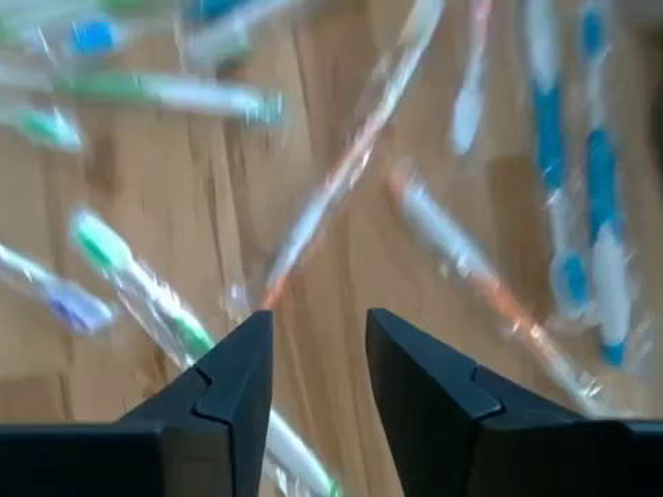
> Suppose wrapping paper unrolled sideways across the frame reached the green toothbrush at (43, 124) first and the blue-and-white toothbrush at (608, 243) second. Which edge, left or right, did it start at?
left
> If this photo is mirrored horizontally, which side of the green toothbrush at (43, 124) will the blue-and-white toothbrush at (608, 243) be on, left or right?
left
